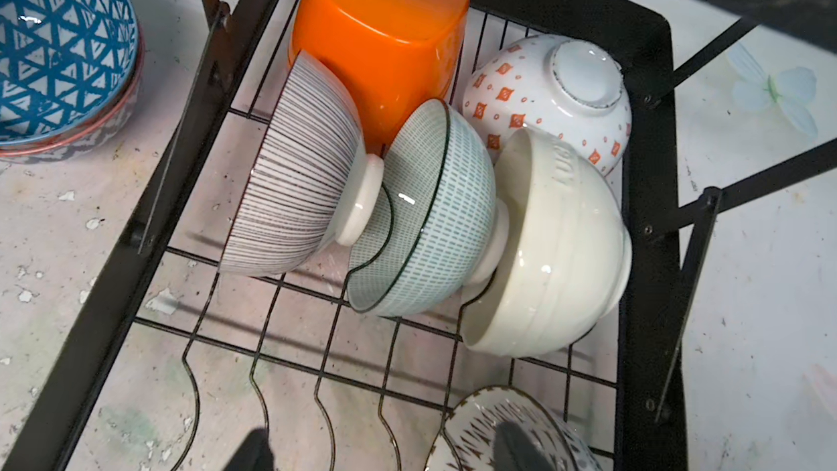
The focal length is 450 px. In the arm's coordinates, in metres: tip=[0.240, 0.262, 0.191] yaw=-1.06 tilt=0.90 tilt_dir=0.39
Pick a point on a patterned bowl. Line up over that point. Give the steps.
Patterned bowl: pixel (455, 470)
Where the gripper would land: (327, 421)
Offset right in the image: about 0.070 m
Offset up in the image: about -0.022 m
Image right, in the arm's axes = (cos(yaw), sin(yaw)) = (cos(-1.06), sin(-1.06)) = (0.489, -0.872)
Image up, in the arm's axes = (-sin(yaw), cos(yaw)) = (0.872, 0.489)
Move = offset right * image right + offset up * image up = 0.070 * (0.489, -0.872) + (-0.022) * (0.872, 0.489) = (0.015, -0.072) m
Target = tip + move = (0.240, 0.262) + (0.015, -0.072) = (0.255, 0.190) m
Distance to move = sqrt(0.015^2 + (-0.072)^2) = 0.074 m
Lined up before the move (within 0.02 m)? 0.074 >= 0.02, so no
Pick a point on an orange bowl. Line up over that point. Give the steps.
Orange bowl: pixel (378, 11)
Where the gripper would land: (327, 421)
Offset right in the image: about 0.015 m
Offset up in the image: about 0.185 m
Image right, in the arm's axes = (cos(yaw), sin(yaw)) = (cos(-1.06), sin(-1.06)) = (0.489, -0.872)
Image up, in the arm's axes = (-sin(yaw), cos(yaw)) = (0.872, 0.489)
Move = offset right * image right + offset up * image up = 0.015 * (0.489, -0.872) + 0.185 * (0.872, 0.489) = (0.169, 0.077) m
Target = tip + move = (0.240, 0.262) + (0.169, 0.077) = (0.409, 0.339) m
Distance to move = sqrt(0.169^2 + 0.077^2) = 0.186 m
Lined up before the move (within 0.02 m)? 0.186 >= 0.02, so no
